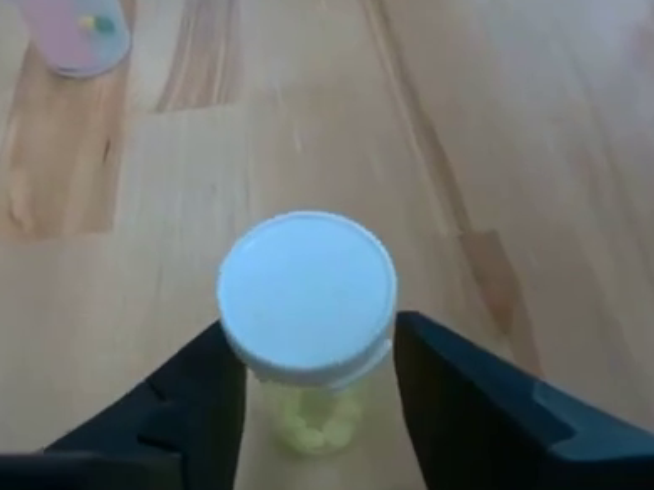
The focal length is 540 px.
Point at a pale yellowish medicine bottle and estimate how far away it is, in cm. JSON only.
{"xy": [306, 276], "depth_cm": 8.5}
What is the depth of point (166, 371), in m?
0.08
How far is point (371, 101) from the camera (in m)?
0.19
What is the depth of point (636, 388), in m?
0.13
